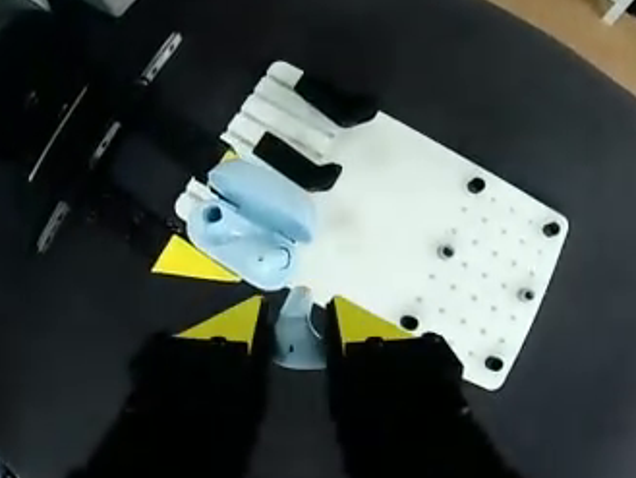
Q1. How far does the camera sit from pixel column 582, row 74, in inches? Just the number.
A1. 13.4

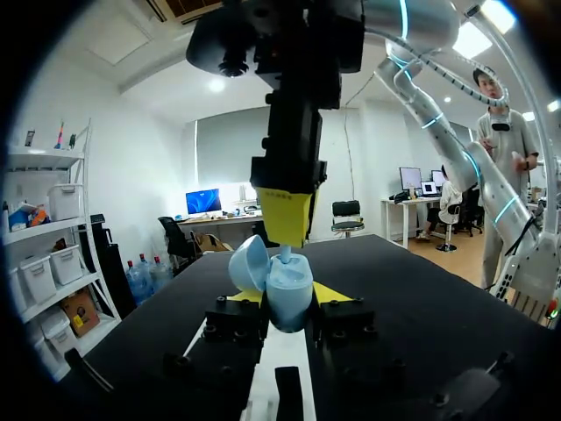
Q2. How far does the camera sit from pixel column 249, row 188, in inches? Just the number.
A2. 111.8

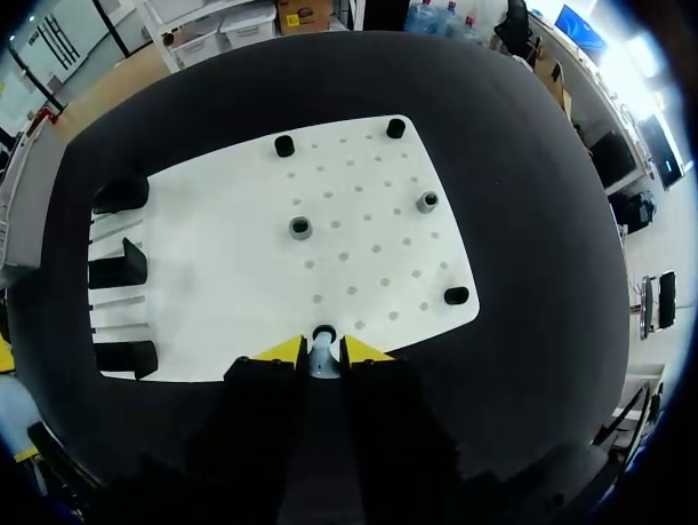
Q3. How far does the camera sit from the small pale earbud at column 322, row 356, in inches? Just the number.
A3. 4.0

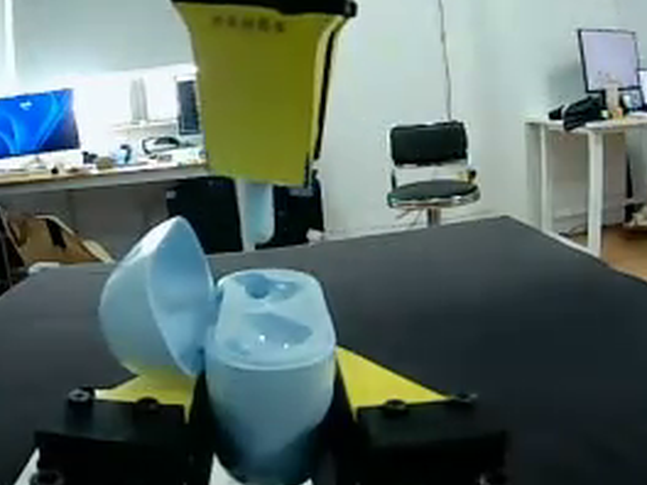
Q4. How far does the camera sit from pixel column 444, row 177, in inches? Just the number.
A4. 86.5

